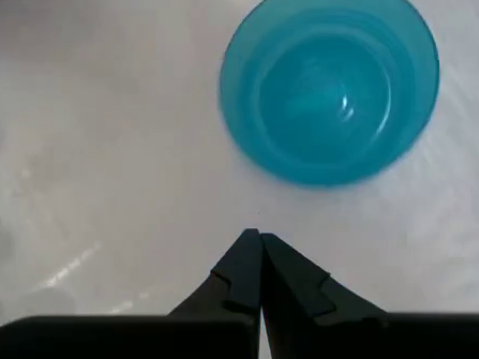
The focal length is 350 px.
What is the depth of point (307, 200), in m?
0.240
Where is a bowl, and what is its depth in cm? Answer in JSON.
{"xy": [329, 86], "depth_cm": 23.7}
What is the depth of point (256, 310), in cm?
6.2
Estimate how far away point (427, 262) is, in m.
0.219
